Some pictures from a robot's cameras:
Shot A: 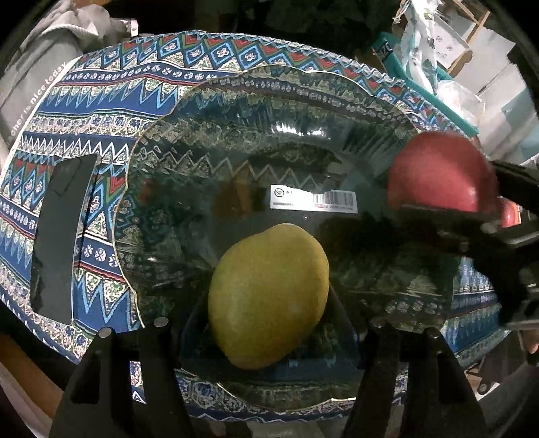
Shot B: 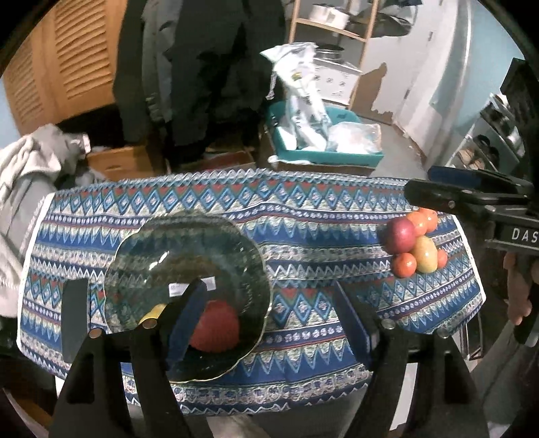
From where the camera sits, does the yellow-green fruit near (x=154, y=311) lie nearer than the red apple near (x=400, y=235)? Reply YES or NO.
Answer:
YES
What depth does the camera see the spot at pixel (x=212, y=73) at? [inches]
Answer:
It's about 15.7 in away.
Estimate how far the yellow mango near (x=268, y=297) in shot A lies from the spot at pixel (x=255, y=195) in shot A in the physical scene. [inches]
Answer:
Straight line: 3.8 in.
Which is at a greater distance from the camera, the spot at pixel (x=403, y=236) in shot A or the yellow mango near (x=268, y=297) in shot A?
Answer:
The spot at pixel (x=403, y=236) in shot A is further.
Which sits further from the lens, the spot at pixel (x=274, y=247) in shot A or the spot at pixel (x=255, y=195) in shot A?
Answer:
It's the spot at pixel (x=255, y=195) in shot A.
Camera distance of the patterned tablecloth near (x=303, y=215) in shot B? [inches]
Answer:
About 14.6 in.
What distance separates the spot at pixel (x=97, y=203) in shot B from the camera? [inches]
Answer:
12.5 in.
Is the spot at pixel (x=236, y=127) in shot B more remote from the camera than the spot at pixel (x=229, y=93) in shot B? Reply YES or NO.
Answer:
YES
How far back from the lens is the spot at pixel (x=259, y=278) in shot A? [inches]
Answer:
I'd estimate 3.2 in.
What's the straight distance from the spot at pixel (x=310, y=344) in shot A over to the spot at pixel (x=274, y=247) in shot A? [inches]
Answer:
About 3.4 in.
